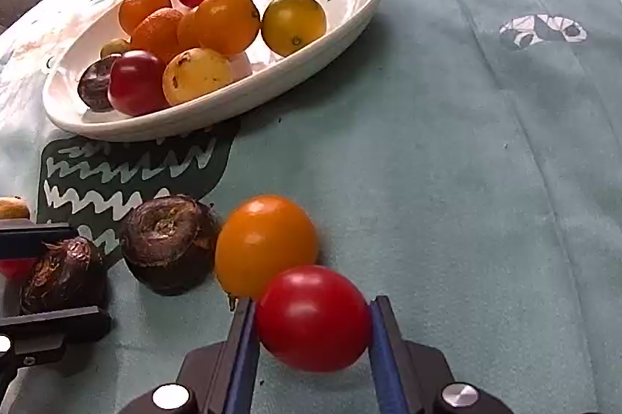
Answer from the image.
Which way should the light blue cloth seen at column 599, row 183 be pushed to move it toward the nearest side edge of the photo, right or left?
right
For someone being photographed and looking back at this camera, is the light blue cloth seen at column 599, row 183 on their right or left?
left
